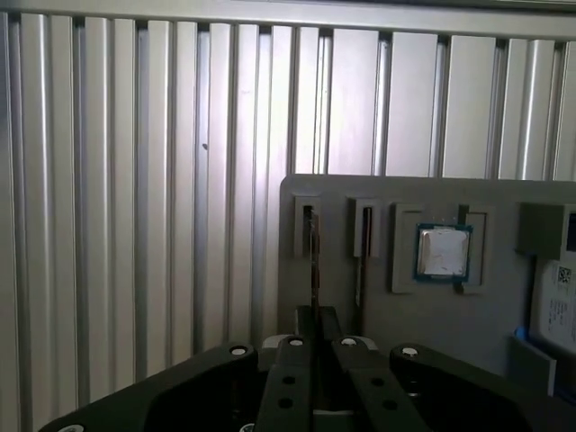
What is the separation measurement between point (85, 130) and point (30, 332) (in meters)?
0.14

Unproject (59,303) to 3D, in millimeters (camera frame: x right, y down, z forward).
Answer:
(-156, 57, 240)

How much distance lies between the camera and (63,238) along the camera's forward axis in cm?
23.7

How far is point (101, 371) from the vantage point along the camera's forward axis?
9.65 inches

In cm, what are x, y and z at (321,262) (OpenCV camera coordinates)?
(2.1, 2.7, 23.1)

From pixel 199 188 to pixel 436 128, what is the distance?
16.3 centimetres

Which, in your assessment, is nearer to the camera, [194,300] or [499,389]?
[499,389]

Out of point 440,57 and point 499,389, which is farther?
point 440,57

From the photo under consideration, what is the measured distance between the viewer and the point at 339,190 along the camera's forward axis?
0.23 m

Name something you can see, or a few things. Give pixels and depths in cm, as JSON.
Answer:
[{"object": "grey fixture plate", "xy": [485, 334], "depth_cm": 24.0}, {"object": "ribbed metal table", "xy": [136, 179], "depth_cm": 23.5}, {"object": "processor chip", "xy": [444, 252], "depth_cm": 22.3}]

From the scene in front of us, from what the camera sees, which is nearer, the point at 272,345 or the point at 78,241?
the point at 272,345

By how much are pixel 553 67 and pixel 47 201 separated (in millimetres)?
350

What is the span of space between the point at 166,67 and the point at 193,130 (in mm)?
43

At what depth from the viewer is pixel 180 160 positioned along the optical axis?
234 mm

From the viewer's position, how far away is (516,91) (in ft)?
0.77

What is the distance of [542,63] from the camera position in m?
0.23

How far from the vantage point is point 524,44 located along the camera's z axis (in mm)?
233

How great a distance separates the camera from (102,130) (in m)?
0.23
